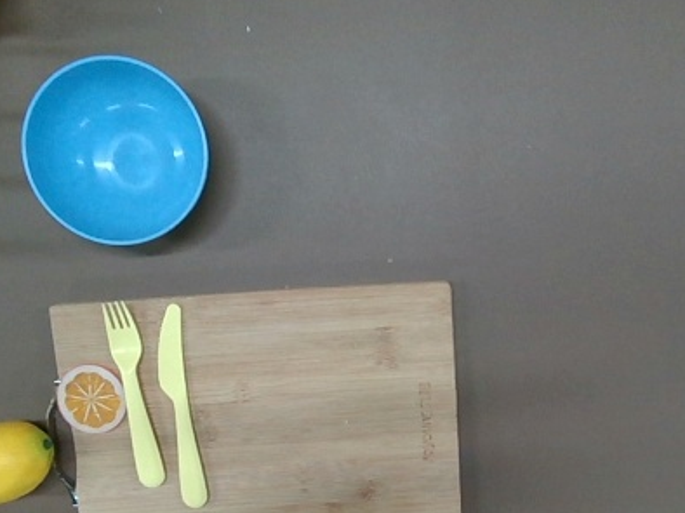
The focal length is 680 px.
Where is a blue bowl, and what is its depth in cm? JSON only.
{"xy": [115, 153], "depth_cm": 53.4}
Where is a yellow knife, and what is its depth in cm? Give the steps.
Position in the image: (171, 350)
Endpoints: (165, 316), (194, 507)
Apparent span = sqrt((194 - 165)**2 + (507 - 316)**2) = 193 px
Real span ~ 16.5 cm
Depth = focal length * real span / apparent span = 680 * 16.5 / 193 = 58.1 cm
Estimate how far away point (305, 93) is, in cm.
54.3
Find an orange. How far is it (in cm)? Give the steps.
Position in the image: (89, 393)
Endpoints: (56, 398), (124, 398)
Apparent span = 124 - 56 = 68 px
Real span ~ 5.6 cm
Depth = focal length * real span / apparent span = 680 * 5.6 / 68 = 56.0 cm
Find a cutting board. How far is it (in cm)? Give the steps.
Position in the image: (324, 400)
Endpoints: (73, 439), (455, 416)
Apparent span = sqrt((455 - 73)**2 + (439 - 416)**2) = 383 px
Real span ~ 32.5 cm
Depth = focal length * real span / apparent span = 680 * 32.5 / 383 = 57.7 cm
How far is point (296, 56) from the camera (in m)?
0.538
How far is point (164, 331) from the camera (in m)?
0.555
